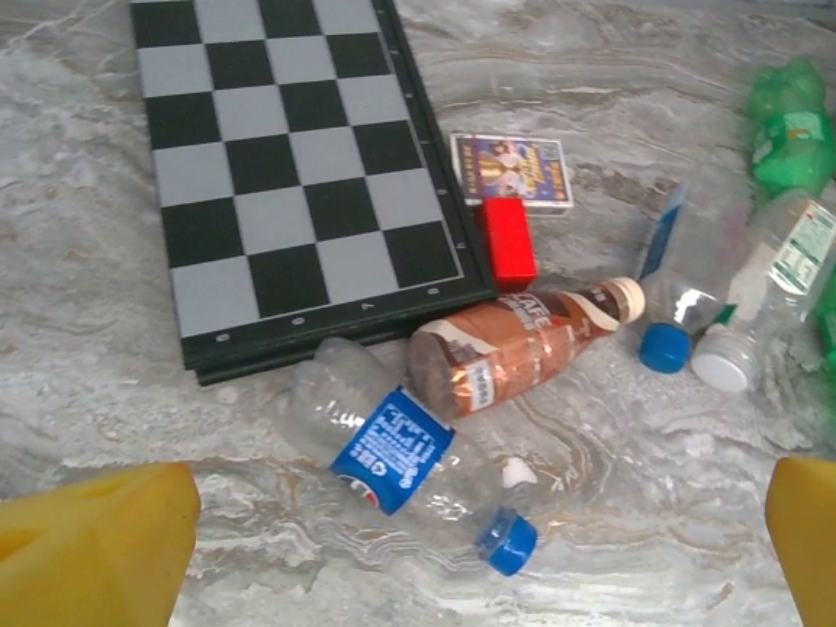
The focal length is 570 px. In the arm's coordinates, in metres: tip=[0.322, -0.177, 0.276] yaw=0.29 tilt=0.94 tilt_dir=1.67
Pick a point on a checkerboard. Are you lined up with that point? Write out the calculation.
Checkerboard: at (277, 134)
Going straight down, the gripper lands at: (361, 542)
Error right in the picture ≈ -0.078 m
Error up in the picture ≈ 0.232 m
Picture right, in the arm's axes = (cos(yaw), sin(yaw)) = (cos(0.29), sin(0.29)) = (0.958, 0.286)
Picture up, in the arm's axes = (-sin(yaw), cos(yaw)) = (-0.286, 0.958)
Move = error right * picture right + error up * picture up = -0.078 * (0.958, 0.286) + 0.232 * (-0.286, 0.958) = (-0.141, 0.200) m
Goal = tip + move = (0.322, -0.177) + (-0.141, 0.200) = (0.181, 0.023) m
Length of the move = sqrt((-0.141)^2 + 0.200^2) = 0.245 m
Lined up (within 0.02 m)? 0.245 >= 0.02, so no
